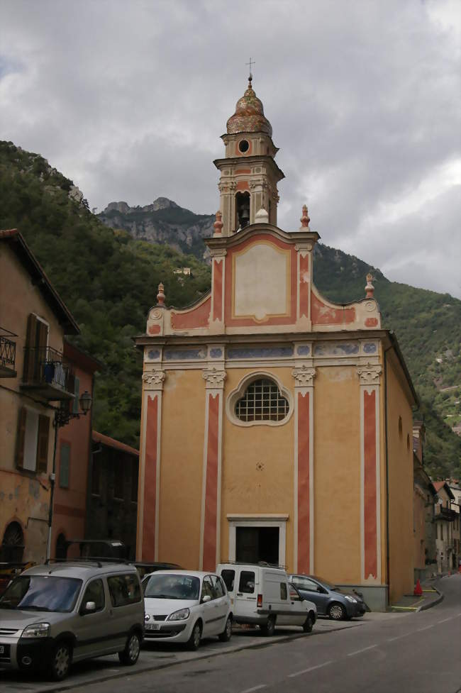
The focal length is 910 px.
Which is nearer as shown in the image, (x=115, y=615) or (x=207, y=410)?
(x=115, y=615)

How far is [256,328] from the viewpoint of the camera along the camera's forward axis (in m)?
32.4

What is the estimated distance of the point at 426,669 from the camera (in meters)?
14.1

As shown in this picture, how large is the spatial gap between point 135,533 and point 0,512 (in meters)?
16.8

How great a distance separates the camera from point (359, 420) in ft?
101

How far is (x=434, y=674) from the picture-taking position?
44.8ft

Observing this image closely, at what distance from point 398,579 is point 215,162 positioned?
17.8 metres

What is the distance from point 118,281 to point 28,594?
188 ft

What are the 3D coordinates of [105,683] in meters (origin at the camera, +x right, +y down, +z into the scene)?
(-1.69, 4.56, 12.24)

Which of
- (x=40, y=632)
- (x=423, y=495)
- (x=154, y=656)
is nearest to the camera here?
(x=40, y=632)

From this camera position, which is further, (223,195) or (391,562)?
(223,195)

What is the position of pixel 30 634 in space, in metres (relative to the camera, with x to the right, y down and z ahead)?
(-2.67, 3.85, 12.09)

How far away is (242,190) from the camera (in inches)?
1444

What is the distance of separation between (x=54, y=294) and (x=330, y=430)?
11.4 metres

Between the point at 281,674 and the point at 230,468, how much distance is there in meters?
18.0

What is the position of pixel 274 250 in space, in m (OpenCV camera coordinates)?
(1.59, -3.51, 32.91)

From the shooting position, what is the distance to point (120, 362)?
196ft

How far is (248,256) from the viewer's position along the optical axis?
33.1m

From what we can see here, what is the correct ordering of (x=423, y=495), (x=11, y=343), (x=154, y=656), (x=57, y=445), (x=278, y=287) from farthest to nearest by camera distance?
(x=423, y=495) → (x=278, y=287) → (x=57, y=445) → (x=11, y=343) → (x=154, y=656)

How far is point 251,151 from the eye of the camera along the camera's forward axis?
37156 mm

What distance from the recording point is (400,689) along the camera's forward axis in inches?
474

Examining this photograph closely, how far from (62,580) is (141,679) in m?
1.89

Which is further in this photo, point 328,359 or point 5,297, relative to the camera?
point 328,359
